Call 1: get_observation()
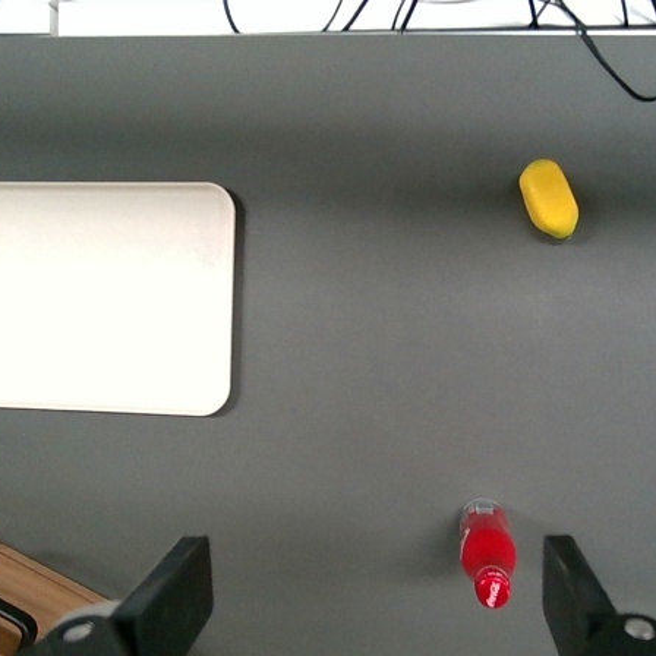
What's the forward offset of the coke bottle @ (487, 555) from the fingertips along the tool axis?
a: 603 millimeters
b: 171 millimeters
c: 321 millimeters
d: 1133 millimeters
c
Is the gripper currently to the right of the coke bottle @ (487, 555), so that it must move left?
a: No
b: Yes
a
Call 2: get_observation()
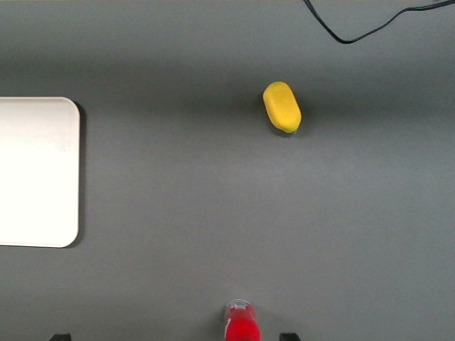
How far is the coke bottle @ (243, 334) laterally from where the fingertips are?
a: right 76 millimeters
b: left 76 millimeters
a
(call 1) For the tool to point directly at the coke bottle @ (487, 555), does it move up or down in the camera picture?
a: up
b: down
b
